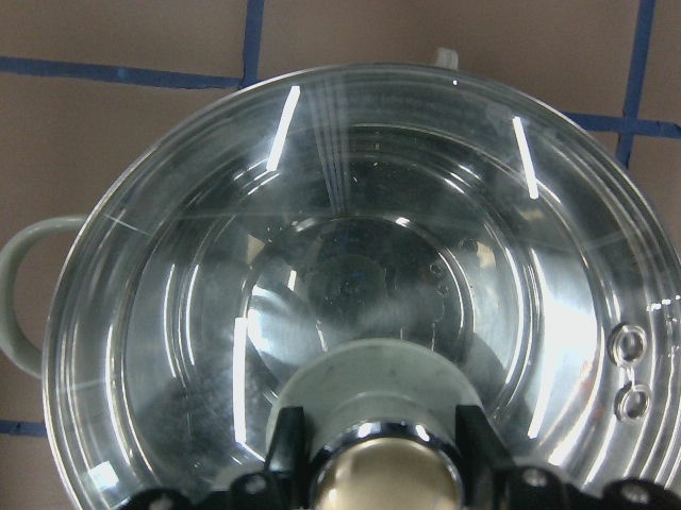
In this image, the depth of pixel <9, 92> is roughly 30.4 centimetres.
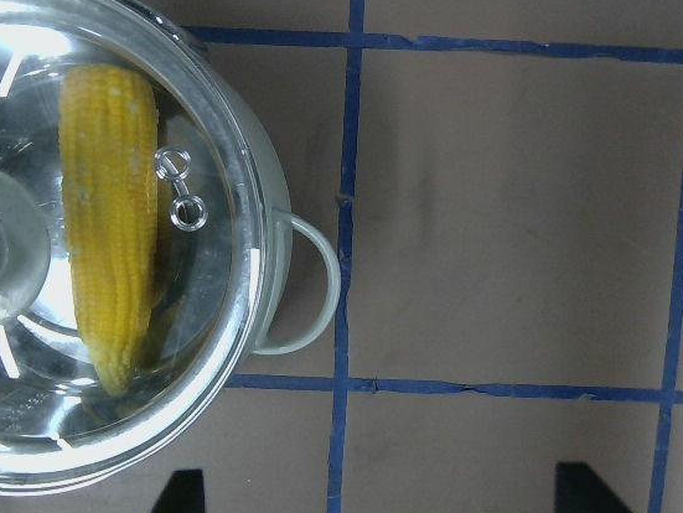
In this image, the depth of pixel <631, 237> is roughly 40.9 centimetres.
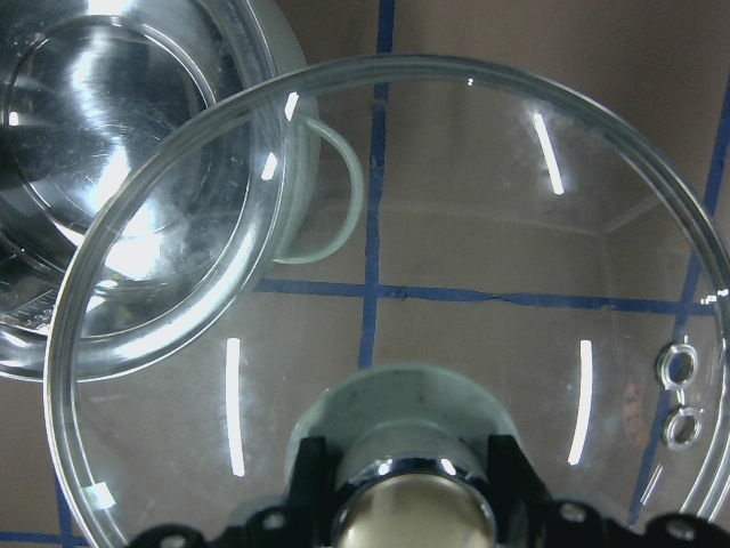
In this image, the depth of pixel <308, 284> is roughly 39.3 centimetres.
